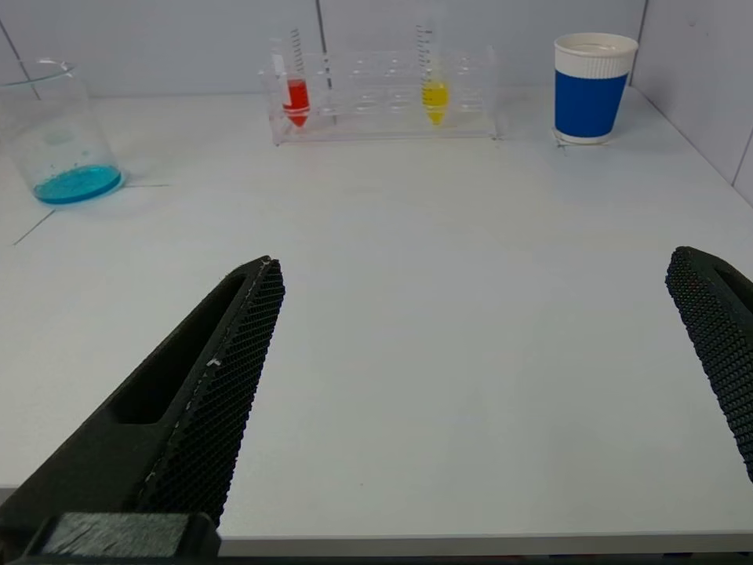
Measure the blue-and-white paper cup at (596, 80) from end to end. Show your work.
Actual span ≈ 10.8 cm
Edge pixels: (596, 33), (596, 143)
Apparent span = 143 - 33 = 110 px
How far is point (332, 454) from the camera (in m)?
0.241
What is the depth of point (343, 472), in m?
0.234
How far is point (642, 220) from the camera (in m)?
0.400
